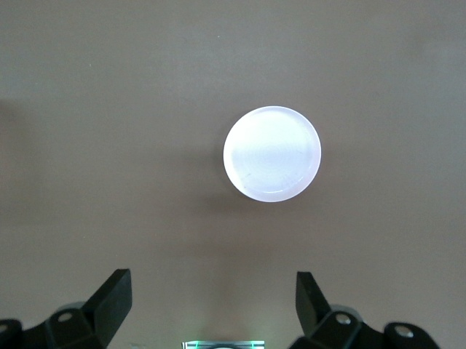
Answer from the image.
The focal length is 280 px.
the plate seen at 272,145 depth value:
54.0 cm.
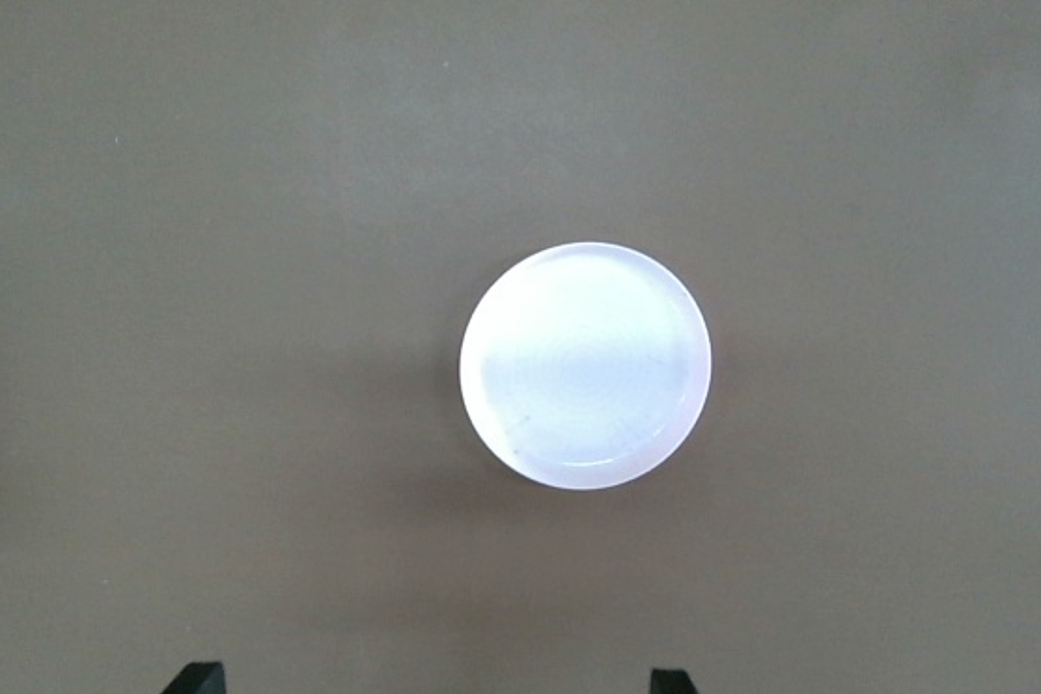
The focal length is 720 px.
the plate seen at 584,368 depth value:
54.3 cm.
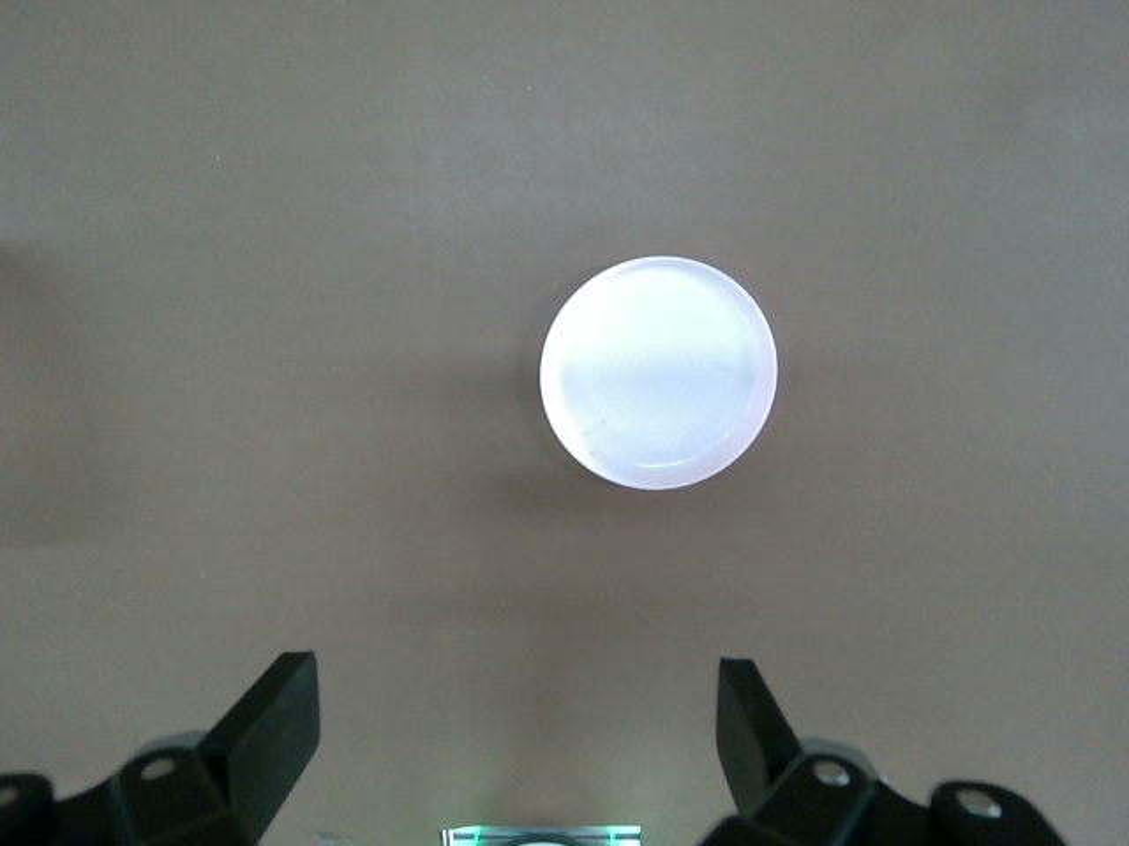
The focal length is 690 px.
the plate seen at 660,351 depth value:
54.0 cm.
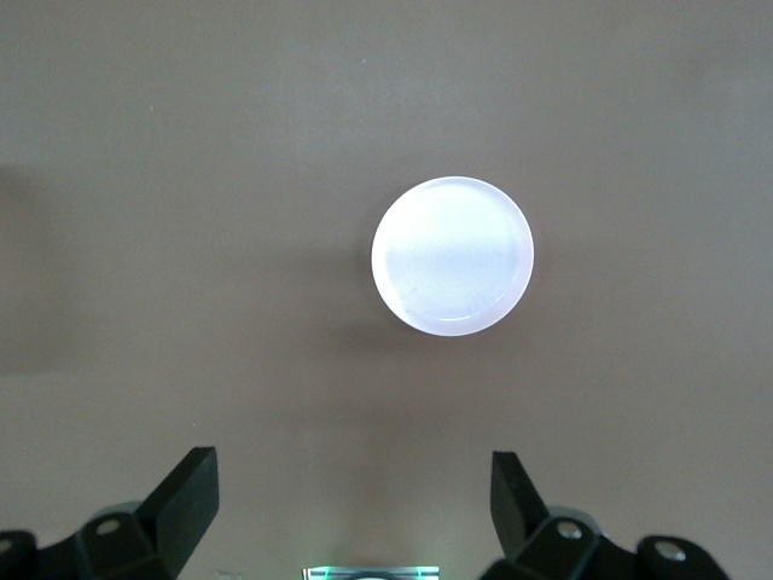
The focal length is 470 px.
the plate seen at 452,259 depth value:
54.5 cm.
